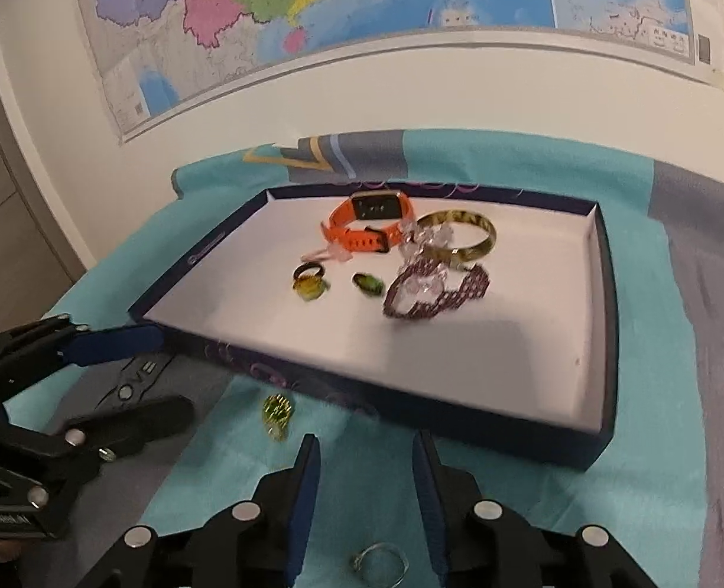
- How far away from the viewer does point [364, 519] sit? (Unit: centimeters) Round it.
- I'd say 12 cm.
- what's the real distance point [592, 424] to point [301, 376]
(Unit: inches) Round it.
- Approximately 5 in.
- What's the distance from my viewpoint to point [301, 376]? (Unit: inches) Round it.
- It's 6 in away.
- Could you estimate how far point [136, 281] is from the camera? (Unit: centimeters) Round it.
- Its depth is about 34 cm.
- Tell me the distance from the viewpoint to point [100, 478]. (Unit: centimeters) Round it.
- Depth: 16 cm.
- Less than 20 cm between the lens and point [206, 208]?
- No
